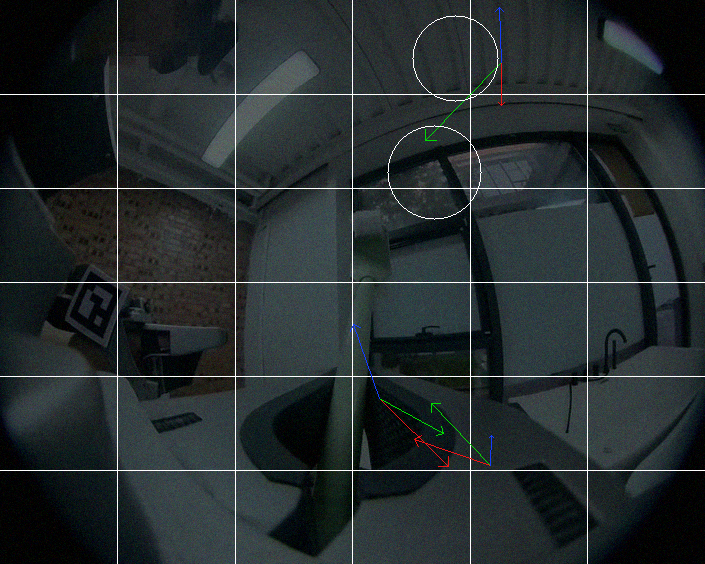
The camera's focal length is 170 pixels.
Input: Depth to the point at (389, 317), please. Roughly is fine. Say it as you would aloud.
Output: two hundred fifty-eight centimetres
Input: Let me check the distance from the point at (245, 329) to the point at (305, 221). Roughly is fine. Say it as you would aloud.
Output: three hundred thirty-nine centimetres
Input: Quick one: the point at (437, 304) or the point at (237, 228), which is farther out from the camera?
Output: the point at (237, 228)
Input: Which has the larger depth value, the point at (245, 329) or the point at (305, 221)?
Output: the point at (245, 329)
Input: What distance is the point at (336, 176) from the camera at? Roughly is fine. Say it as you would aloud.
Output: three hundred ten centimetres
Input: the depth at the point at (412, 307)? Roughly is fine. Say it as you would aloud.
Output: two hundred forty-five centimetres
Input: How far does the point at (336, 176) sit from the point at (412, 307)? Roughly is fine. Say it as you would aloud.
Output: two hundred ninety-three centimetres
